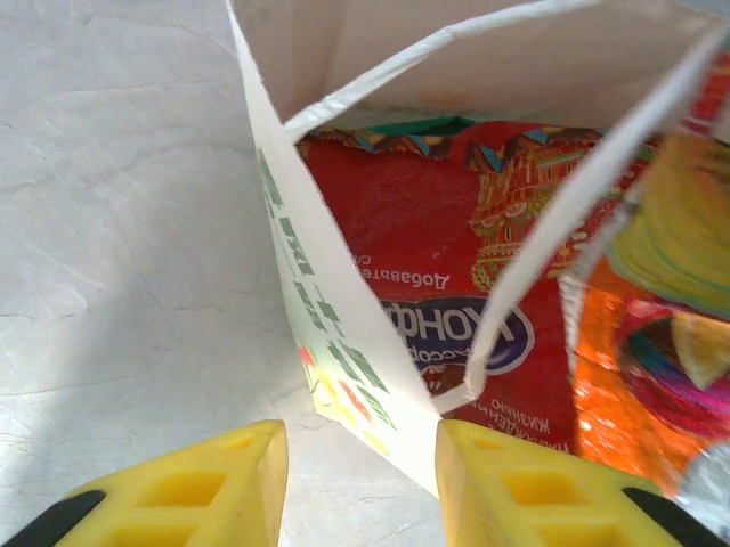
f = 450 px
Distance from the claw tips to the large red packet at (x=422, y=239) is estimated at 4.6 inches.
